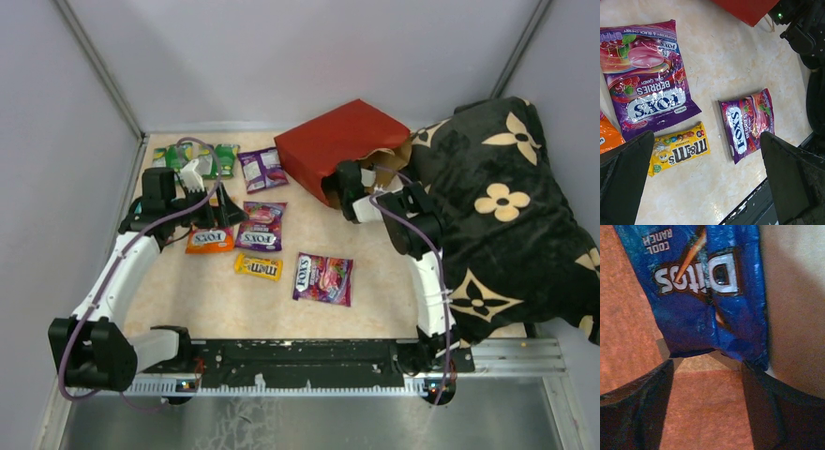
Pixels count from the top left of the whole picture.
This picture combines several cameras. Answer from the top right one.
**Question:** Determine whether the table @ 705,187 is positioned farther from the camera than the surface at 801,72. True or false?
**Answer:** False.

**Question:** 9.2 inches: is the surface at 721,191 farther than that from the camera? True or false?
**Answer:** True.

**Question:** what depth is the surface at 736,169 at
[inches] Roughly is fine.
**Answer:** 16 inches.

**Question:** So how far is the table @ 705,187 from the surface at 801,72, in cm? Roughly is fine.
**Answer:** 45 centimeters.

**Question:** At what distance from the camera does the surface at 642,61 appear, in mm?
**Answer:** 268 millimeters.

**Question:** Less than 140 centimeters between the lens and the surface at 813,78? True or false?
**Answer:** True.

